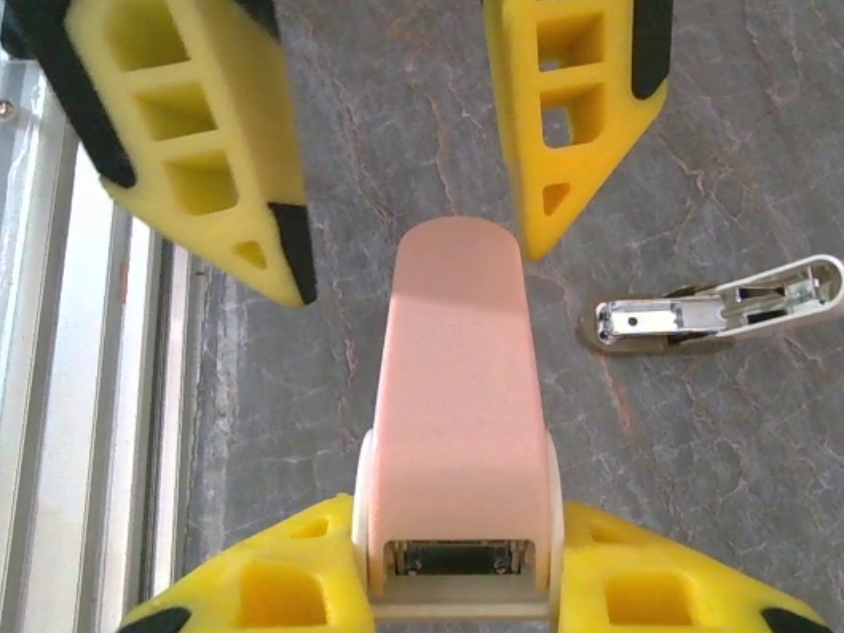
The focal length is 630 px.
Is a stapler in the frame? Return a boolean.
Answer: true
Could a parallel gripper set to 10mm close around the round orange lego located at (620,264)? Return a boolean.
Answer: not in frame
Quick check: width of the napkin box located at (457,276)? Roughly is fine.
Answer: not in view
